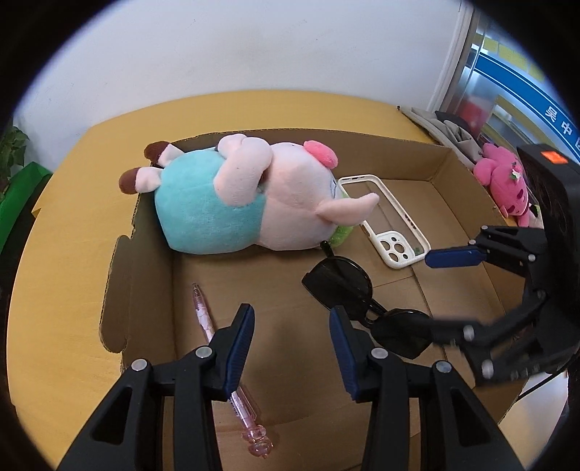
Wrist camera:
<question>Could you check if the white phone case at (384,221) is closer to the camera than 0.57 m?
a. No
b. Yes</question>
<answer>b.</answer>
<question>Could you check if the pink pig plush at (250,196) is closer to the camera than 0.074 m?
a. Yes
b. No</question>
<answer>b.</answer>
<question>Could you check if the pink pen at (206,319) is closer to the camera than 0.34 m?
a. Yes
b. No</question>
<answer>a.</answer>
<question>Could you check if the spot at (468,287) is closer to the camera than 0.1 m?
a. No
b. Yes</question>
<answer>a.</answer>
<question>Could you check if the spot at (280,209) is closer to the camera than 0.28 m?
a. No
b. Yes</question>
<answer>b.</answer>
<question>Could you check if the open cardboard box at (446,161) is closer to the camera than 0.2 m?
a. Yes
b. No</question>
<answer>b.</answer>
